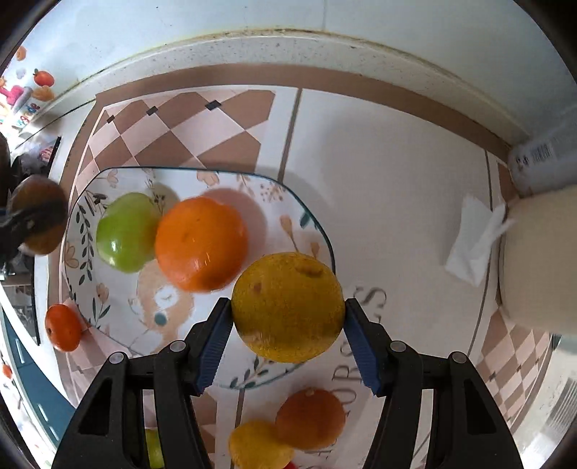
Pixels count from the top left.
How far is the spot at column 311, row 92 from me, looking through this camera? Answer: 17.7 cm
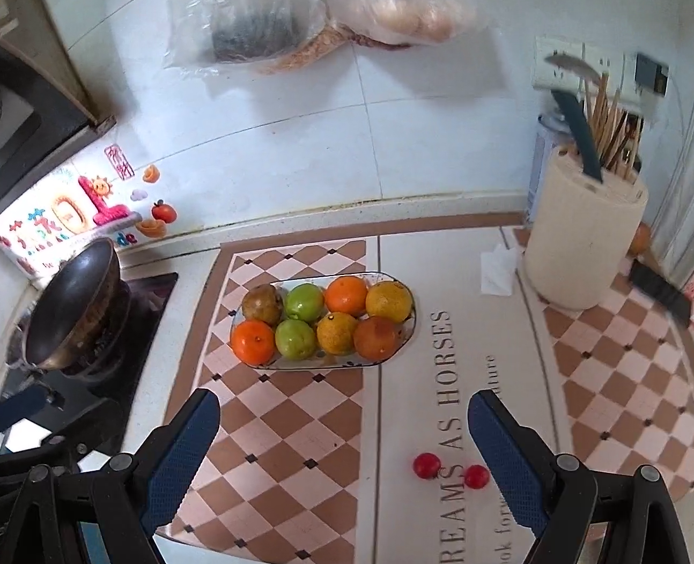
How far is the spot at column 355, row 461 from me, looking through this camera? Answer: 35.6 cm
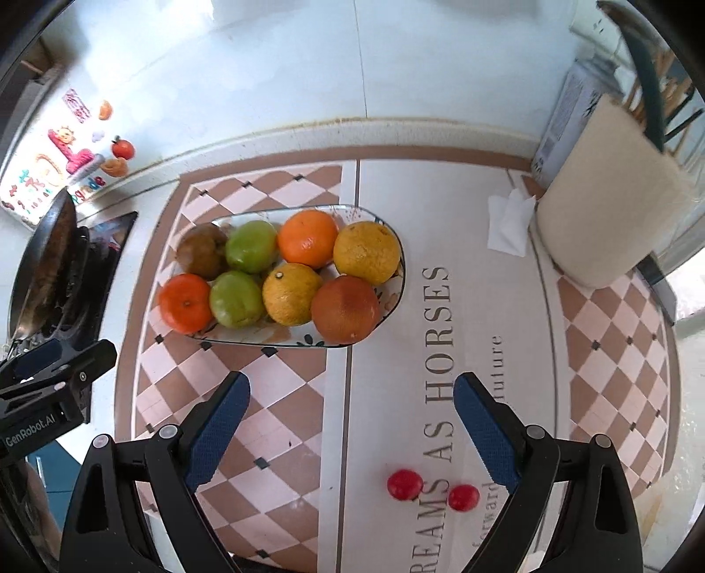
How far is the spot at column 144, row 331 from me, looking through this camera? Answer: 29.6 cm
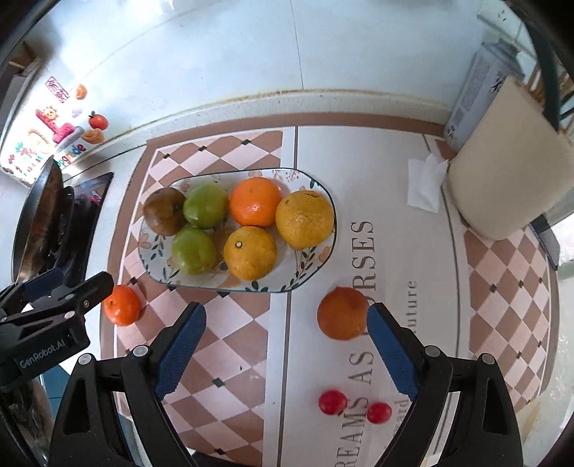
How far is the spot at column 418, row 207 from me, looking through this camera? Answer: 26.3 cm
